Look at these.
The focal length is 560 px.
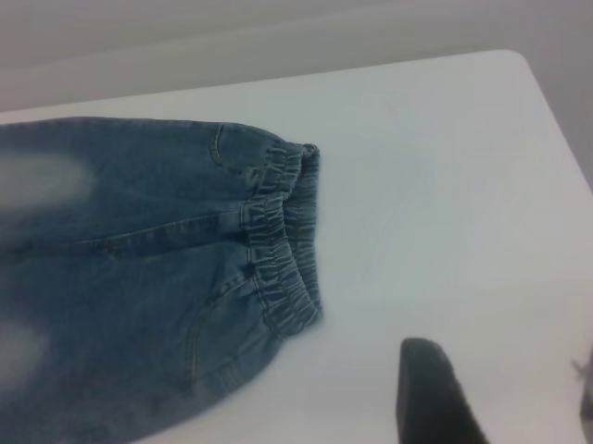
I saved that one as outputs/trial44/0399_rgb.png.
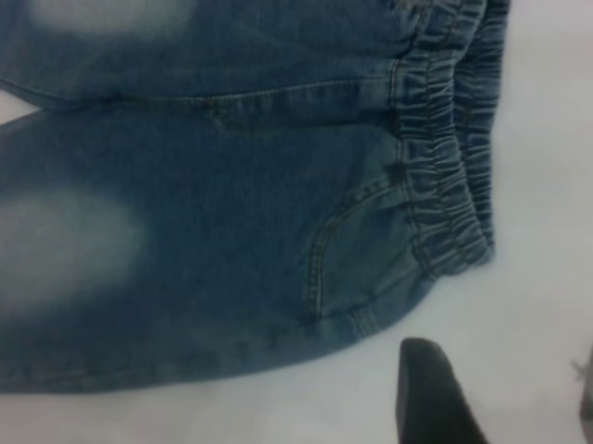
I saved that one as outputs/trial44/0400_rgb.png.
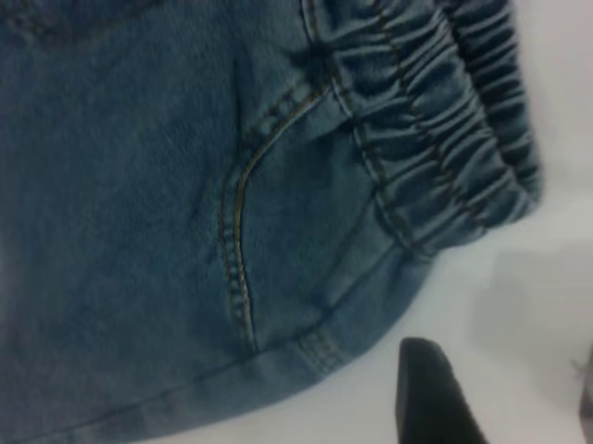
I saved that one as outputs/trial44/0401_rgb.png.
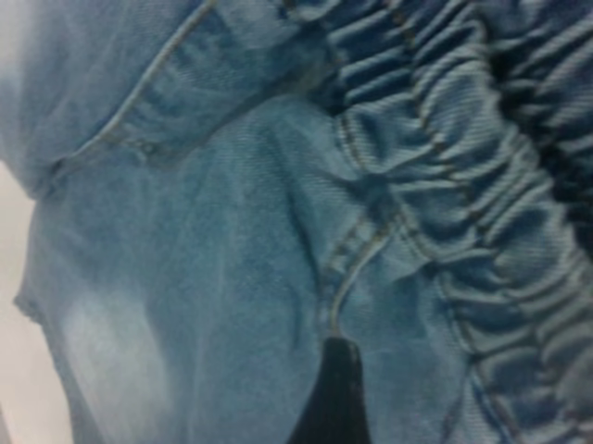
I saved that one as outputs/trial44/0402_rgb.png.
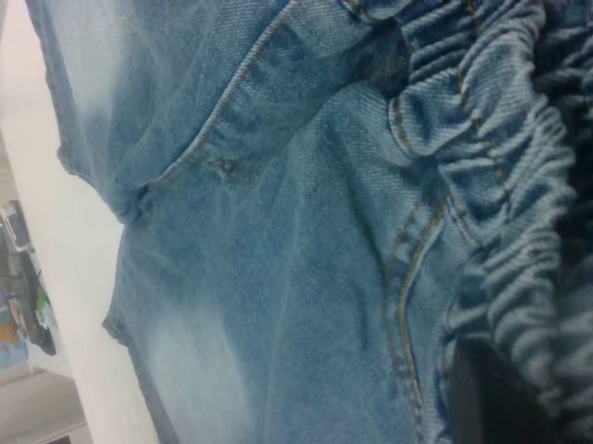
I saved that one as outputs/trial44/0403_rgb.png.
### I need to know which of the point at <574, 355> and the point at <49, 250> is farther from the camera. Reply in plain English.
The point at <49, 250> is further away.

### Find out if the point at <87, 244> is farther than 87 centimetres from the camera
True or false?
False.

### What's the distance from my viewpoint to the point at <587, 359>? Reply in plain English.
It's 10.9 centimetres away.

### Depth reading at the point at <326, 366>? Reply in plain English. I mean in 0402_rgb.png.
Roughly 11.0 centimetres from the viewpoint.

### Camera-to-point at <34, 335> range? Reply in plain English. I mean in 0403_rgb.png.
I'd say 215.5 centimetres.

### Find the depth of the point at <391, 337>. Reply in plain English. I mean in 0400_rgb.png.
Somewhere near 37.3 centimetres.

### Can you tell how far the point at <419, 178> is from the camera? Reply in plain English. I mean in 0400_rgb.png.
Maybe 39.1 centimetres.

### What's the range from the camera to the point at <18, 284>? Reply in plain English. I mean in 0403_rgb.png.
It's about 222.9 centimetres away.

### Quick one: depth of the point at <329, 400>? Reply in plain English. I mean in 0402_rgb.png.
9.7 centimetres, roughly.

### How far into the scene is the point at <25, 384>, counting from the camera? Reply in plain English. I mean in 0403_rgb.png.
Somewhere near 314.6 centimetres.

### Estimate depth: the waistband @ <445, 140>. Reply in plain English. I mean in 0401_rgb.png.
The depth is 19.2 centimetres.

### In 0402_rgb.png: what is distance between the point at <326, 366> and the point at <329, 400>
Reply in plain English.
1.3 centimetres

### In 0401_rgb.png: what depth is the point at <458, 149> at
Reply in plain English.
It's 19.0 centimetres away.

